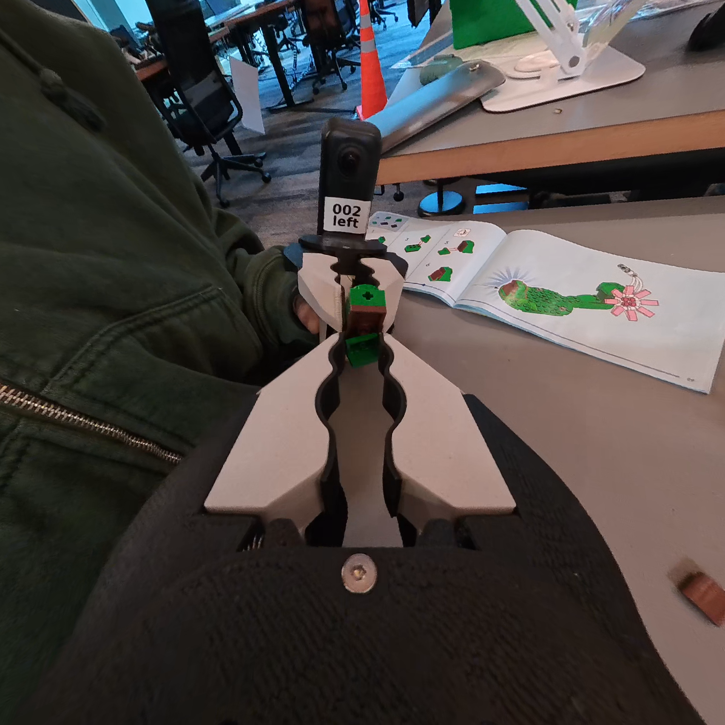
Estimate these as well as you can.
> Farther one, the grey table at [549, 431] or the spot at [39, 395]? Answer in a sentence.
Ranking the grey table at [549, 431] and the spot at [39, 395] by depth, the farther comes out as the grey table at [549, 431].
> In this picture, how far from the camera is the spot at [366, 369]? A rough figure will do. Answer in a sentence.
The spot at [366, 369] lies at roughly 30 cm from the camera.
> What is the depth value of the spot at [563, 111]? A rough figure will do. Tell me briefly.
The scene depth at the spot at [563, 111] is 33 cm.
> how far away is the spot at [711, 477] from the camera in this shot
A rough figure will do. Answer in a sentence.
The spot at [711, 477] lies at roughly 19 cm from the camera.
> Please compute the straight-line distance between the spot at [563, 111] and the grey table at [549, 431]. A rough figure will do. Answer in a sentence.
From the spot at [563, 111] to the grey table at [549, 431] it is 35 cm.
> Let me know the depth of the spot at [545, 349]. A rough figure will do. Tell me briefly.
The spot at [545, 349] sits 26 cm from the camera.
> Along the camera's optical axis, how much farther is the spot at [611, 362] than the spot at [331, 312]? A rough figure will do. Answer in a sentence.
Behind the spot at [331, 312], at a greater camera distance, sits the spot at [611, 362], by 9 cm.
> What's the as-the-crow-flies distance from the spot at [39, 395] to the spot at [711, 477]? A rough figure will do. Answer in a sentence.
The estimated distance from the spot at [711, 477] to the spot at [39, 395] is 37 cm.
